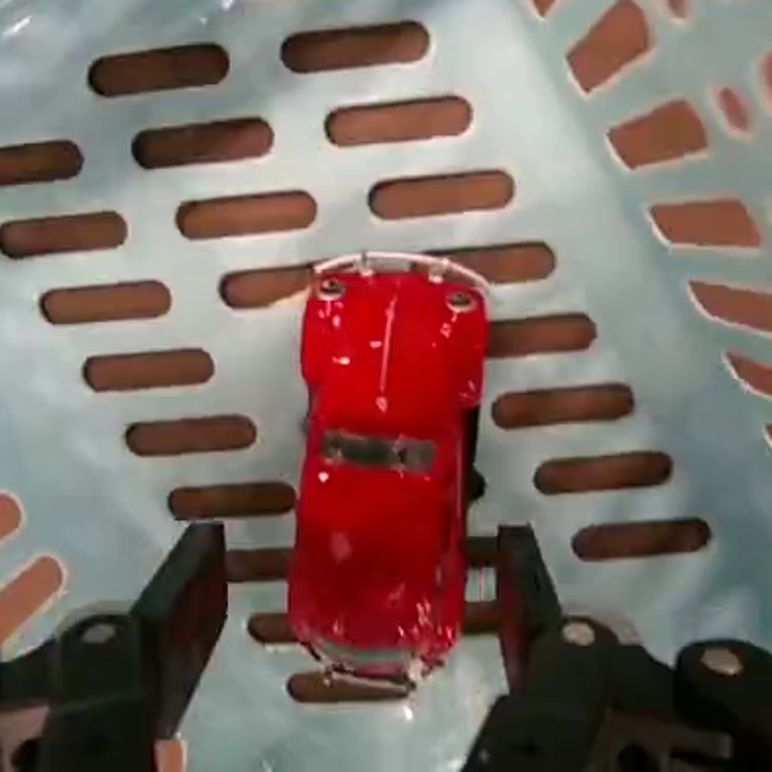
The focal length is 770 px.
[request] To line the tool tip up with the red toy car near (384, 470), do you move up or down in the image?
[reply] up
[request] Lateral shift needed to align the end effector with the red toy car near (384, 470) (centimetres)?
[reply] 0.4 centimeters to the right
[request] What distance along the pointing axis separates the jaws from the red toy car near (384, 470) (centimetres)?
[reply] approximately 1.3 centimeters
